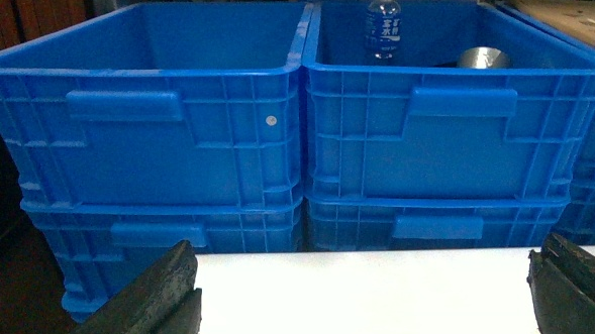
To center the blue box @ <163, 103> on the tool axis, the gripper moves 6 inches to the left and 3 inches down.
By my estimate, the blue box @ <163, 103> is 15 inches from the camera.
